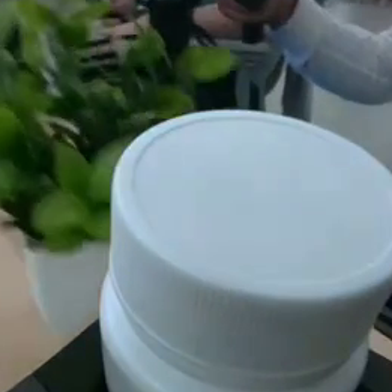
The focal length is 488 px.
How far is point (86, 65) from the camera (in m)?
0.21
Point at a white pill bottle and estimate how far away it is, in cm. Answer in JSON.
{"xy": [256, 260], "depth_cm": 4.8}
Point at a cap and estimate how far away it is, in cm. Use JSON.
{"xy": [266, 215], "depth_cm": 5.3}
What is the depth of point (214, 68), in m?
0.22
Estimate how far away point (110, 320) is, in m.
0.07
